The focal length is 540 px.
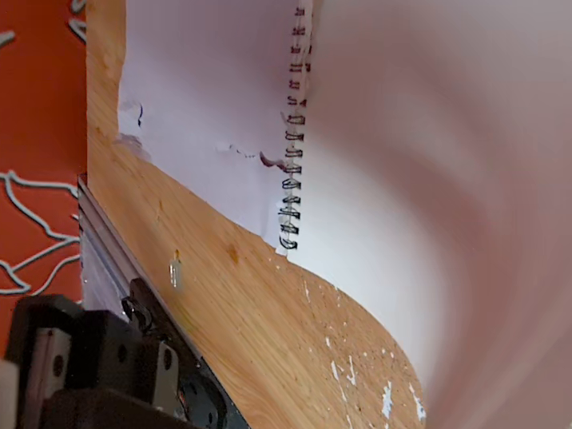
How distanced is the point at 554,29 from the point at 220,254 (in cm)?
28.2

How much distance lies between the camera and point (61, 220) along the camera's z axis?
738 millimetres

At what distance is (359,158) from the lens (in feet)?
0.912

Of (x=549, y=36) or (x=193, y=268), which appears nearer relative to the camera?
(x=549, y=36)

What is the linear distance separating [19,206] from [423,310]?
1.980 ft

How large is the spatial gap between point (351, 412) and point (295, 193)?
0.125m

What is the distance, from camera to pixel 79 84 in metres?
0.677

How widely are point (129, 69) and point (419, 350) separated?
382mm

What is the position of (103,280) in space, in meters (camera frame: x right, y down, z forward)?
(-0.231, 0.080, 0.678)

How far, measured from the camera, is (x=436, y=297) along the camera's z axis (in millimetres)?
246

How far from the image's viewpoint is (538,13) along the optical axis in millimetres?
195

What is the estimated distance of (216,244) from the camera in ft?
1.369

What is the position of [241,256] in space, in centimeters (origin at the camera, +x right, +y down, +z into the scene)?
(-3.2, 3.0, 39.1)

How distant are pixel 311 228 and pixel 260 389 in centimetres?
13.8

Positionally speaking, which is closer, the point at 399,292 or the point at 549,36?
the point at 549,36

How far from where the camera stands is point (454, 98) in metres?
0.227

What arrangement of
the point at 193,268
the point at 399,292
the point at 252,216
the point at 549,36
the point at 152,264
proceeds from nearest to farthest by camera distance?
the point at 549,36, the point at 399,292, the point at 252,216, the point at 193,268, the point at 152,264

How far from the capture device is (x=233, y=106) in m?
0.372

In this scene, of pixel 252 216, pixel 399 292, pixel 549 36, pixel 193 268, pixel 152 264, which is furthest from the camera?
pixel 152 264

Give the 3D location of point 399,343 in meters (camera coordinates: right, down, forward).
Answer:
(0.058, 0.062, 0.268)

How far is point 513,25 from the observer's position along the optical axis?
20.3 centimetres

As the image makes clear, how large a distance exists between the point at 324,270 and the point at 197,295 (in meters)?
0.182
